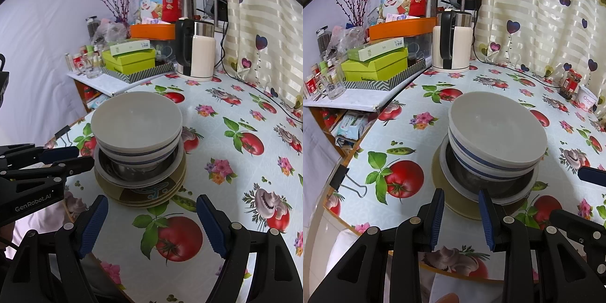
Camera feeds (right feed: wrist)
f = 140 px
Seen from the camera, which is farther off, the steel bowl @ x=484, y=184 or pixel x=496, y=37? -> I think pixel x=496, y=37.
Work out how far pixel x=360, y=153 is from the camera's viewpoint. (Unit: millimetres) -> About 237mm.
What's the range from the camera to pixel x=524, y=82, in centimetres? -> Close to 46.9cm.
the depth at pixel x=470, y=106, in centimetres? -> Its depth is about 15.2cm.
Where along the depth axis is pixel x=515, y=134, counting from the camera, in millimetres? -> 136mm from the camera.
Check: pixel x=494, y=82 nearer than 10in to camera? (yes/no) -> No
